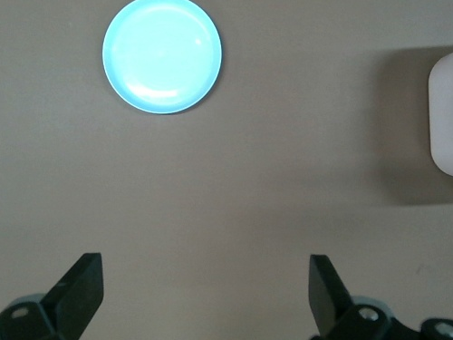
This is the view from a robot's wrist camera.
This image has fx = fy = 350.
Is the light blue plate small enough across to fit a 30 cm opening?

yes

How far away from the viewer does the light blue plate sit (centimetres)? Roughly is fine. Digits only.

56

